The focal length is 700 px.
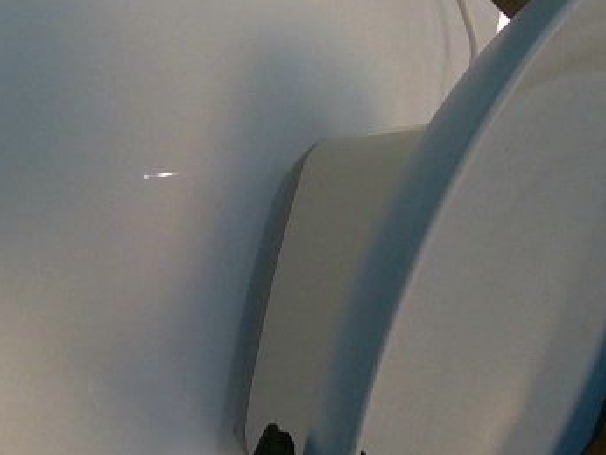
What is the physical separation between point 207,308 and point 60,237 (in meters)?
0.113

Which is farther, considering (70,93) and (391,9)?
(391,9)

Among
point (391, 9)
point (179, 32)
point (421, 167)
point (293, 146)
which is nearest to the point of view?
point (421, 167)

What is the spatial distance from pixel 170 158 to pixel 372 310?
370mm

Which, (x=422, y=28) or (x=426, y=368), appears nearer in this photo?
(x=426, y=368)

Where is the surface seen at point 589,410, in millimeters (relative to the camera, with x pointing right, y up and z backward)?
(60, -38, -148)

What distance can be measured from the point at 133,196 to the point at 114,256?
0.038 m

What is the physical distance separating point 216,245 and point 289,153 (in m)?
0.095

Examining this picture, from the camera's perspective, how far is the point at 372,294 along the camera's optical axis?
0.275 ft

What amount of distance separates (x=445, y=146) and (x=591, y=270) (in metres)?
0.074

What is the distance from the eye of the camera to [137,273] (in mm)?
417

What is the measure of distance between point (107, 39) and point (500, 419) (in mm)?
348

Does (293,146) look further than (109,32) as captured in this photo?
Yes

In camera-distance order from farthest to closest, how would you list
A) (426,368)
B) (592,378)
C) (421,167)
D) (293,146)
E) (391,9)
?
(391,9) → (293,146) → (592,378) → (426,368) → (421,167)

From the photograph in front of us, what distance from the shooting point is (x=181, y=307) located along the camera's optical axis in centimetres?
43.9

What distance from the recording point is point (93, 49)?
1.322ft

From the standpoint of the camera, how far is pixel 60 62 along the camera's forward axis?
1.274ft

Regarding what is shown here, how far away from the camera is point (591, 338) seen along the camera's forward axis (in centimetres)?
14.8

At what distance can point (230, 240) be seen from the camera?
46.9 centimetres

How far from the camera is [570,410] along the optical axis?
144 millimetres

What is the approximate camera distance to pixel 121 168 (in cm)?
41.3

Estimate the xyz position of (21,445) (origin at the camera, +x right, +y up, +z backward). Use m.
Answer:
(-0.154, -0.119, -0.361)

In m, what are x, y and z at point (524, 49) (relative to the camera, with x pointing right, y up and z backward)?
(0.027, 0.022, -0.092)
